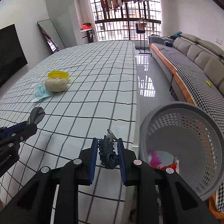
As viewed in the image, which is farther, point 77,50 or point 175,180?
point 77,50

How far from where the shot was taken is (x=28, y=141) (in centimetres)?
18.2

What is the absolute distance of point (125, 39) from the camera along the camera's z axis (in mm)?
3148

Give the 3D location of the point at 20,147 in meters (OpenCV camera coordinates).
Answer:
(-0.215, 0.082, 0.170)

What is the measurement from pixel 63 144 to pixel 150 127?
7.72 inches

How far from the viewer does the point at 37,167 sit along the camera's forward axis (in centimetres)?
14.1

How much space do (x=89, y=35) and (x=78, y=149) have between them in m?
3.31

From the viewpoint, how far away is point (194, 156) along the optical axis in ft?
0.84

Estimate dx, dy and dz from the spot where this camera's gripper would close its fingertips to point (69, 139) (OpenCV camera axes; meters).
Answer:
(-0.074, 0.008, 0.054)

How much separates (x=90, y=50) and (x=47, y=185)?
744 millimetres

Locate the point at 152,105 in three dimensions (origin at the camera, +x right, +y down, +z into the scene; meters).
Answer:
(0.512, -0.082, 1.251)

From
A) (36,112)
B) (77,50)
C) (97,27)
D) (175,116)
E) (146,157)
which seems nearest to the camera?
(36,112)

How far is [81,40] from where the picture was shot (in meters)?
2.06

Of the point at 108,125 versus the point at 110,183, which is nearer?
the point at 110,183

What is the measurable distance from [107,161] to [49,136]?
15.4 centimetres

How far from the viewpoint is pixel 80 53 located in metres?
0.62

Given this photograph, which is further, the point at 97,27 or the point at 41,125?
the point at 97,27

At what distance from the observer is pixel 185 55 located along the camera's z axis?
1.47 metres

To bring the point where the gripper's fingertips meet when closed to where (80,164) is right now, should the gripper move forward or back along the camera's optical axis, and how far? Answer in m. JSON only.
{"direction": "back", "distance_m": 0.057}

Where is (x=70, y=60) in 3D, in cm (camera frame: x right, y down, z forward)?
(-23.8, -30.2, 52.9)

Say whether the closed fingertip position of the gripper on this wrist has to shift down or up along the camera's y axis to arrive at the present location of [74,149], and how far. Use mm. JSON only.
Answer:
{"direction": "down", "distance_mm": 21}

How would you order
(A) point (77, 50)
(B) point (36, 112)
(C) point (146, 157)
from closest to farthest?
(B) point (36, 112), (C) point (146, 157), (A) point (77, 50)

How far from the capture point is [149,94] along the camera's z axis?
1410mm

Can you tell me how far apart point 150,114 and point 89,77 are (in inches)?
8.91

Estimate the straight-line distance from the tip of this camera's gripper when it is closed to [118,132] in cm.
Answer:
5.8

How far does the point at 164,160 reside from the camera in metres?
0.37

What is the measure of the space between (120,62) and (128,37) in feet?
12.03
